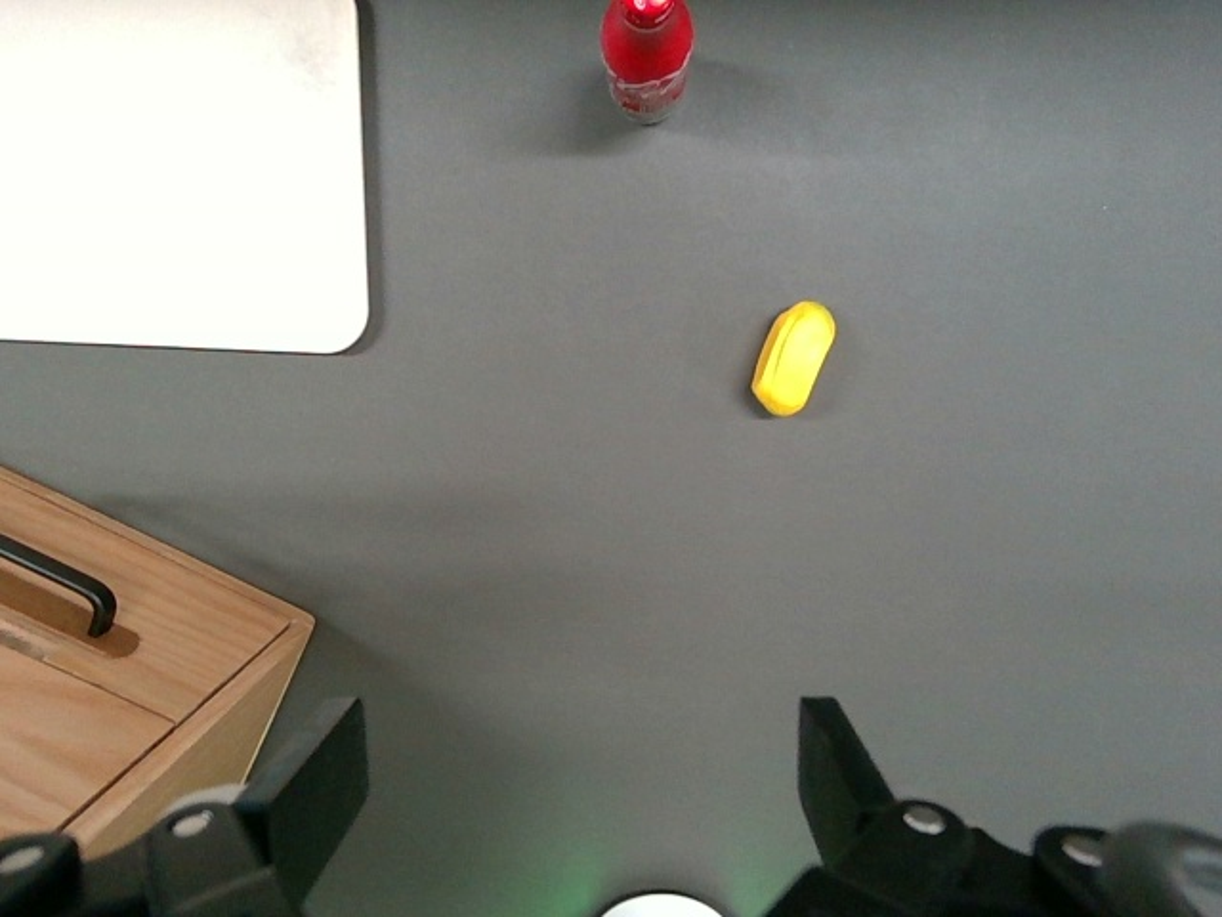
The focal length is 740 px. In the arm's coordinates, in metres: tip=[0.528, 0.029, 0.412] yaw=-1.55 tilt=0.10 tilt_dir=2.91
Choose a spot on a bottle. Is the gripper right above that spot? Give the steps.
Bottle: at (646, 33)
Going straight down, the gripper lands at: (621, 409)
Gap right in the image ~ 0.020 m
Gap up in the image ~ 0.210 m
Image right, in the arm's axes = (cos(yaw), sin(yaw)) = (cos(-1.55), sin(-1.55)) = (0.021, -1.000)
Image up, in the arm's axes = (-sin(yaw), cos(yaw)) = (1.000, 0.021)
Move = gap right * image right + gap up * image up = 0.020 * (0.021, -1.000) + 0.210 * (1.000, 0.021) = (0.210, -0.016) m
New position = tip + move = (0.528, 0.029) + (0.210, -0.016) = (0.738, 0.013) m
Length of the move = sqrt(0.210**2 + (-0.016)**2) = 0.211 m
Lined up (within 0.02 m)? 0.211 >= 0.02, so no
